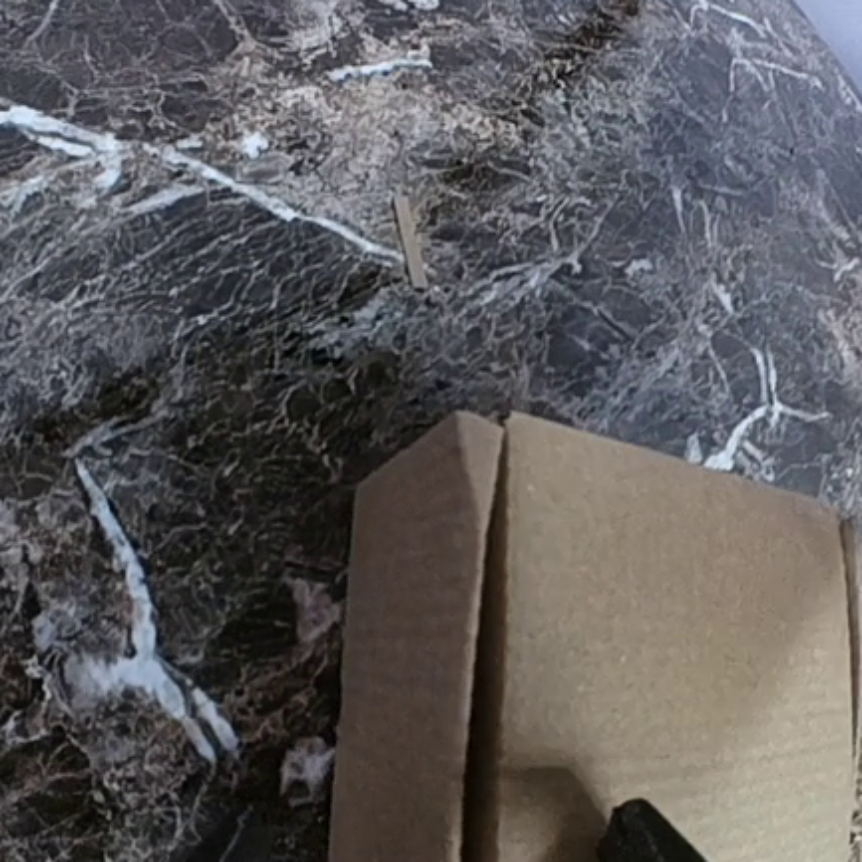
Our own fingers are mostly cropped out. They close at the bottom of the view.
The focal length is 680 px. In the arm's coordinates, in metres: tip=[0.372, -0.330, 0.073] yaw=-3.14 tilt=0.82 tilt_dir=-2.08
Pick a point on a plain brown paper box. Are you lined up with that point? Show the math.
Plain brown paper box: pixel (596, 624)
Spot straight below the gripper: (447, 838)
Error right in the picture ≈ 0.023 m
Error up in the picture ≈ 0.032 m
Picture right, in the arm's axes = (cos(yaw), sin(yaw)) = (cos(-3.14), sin(-3.14)) = (-1.000, -0.002)
Picture up, in the arm's axes = (-sin(yaw), cos(yaw)) = (0.002, -1.000)
Move = error right · picture right + error up · picture up = 0.023 · (-1.000, -0.002) + 0.032 · (0.002, -1.000) = (-0.023, -0.032) m
New position = tip + move = (0.372, -0.330) + (-0.023, -0.032) = (0.349, -0.362) m
Length of the move = √((-0.023)² + (-0.032)²) = 0.039 m
Lined up (within 0.02 m)? 0.039 ≥ 0.02, so no
